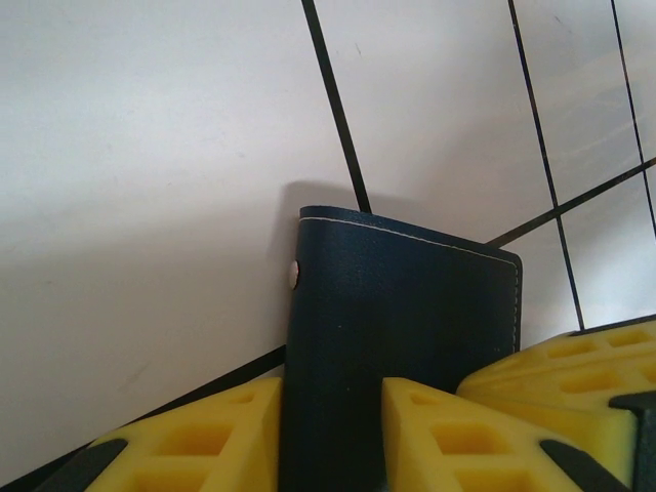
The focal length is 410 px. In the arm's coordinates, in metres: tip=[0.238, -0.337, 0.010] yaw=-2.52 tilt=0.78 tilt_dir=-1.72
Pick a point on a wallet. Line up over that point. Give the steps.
Wallet: at (410, 309)
Spot straight below the gripper: (332, 396)
Error right in the image: about 0.015 m
Error up in the image: about 0.020 m
Image right, in the arm's axes = (cos(yaw), sin(yaw)) = (cos(-2.52), sin(-2.52)) = (-0.813, -0.582)
Image up, in the arm's axes = (-sin(yaw), cos(yaw)) = (0.582, -0.813)
Move = error right * image right + error up * image up = 0.015 * (-0.813, -0.582) + 0.020 * (0.582, -0.813) = (-0.001, -0.025) m
Target = tip + move = (0.238, -0.337) + (-0.001, -0.025) = (0.237, -0.362) m
Length of the move = sqrt((-0.001)^2 + (-0.025)^2) = 0.025 m
Lined up before the move (within 0.02 m)? 0.025 >= 0.02, so no
